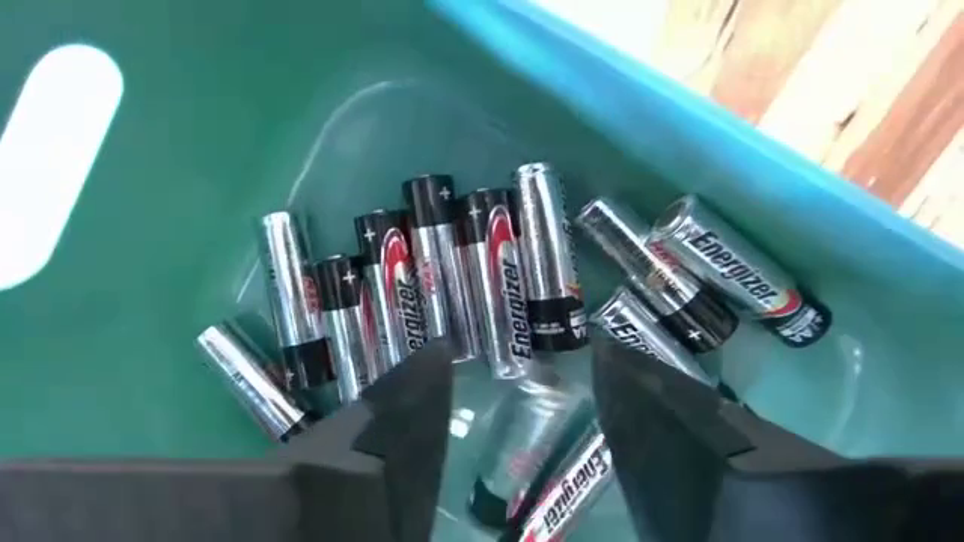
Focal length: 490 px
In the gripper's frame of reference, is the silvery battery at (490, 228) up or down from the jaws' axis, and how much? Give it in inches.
Up: 1.0 in.
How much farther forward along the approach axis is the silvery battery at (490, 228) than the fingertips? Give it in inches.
Around 0.9 in.
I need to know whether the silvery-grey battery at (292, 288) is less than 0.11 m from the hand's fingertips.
Yep.
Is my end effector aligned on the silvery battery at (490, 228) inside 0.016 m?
Nope.
